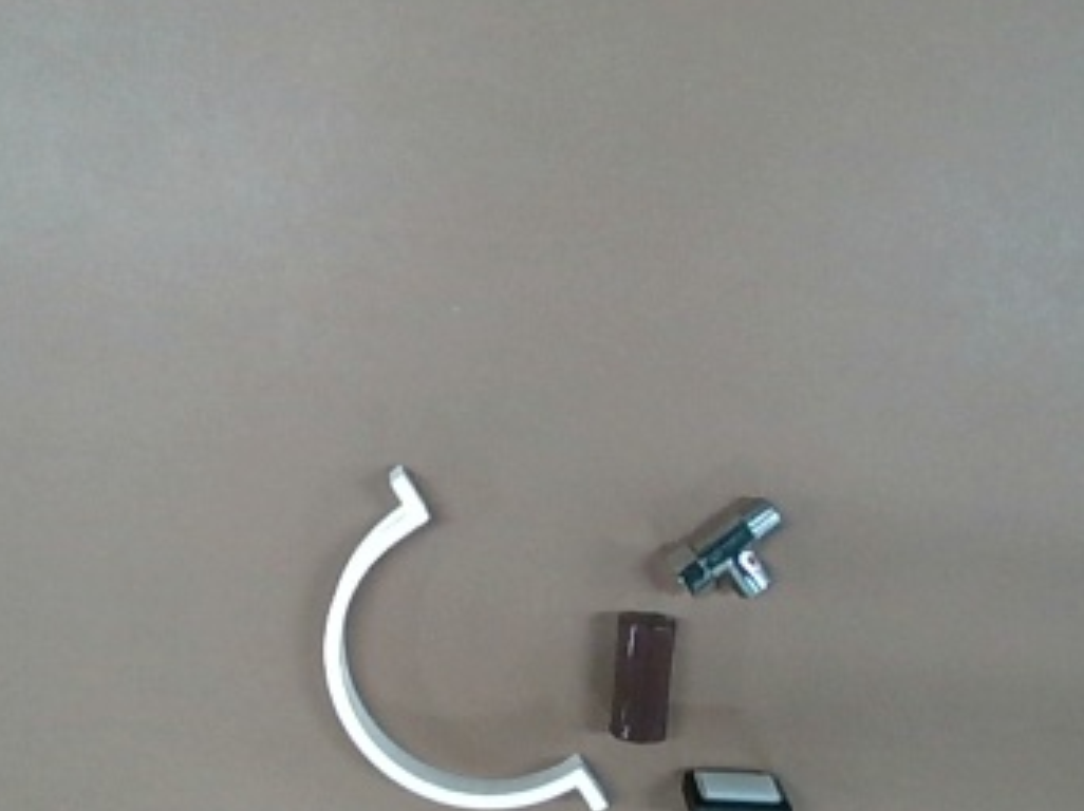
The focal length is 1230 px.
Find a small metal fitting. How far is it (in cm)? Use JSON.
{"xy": [717, 555], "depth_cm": 60.6}
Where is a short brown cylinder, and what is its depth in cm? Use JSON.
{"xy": [648, 635], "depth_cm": 60.7}
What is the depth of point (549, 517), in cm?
61.8
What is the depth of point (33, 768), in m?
0.626
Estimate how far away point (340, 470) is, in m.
0.611
